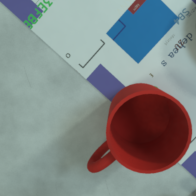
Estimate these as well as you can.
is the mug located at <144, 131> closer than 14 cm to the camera no
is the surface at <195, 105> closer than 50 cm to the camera yes
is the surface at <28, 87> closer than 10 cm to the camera no
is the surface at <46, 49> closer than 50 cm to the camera yes
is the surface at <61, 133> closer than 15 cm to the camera no
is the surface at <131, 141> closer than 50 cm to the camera yes
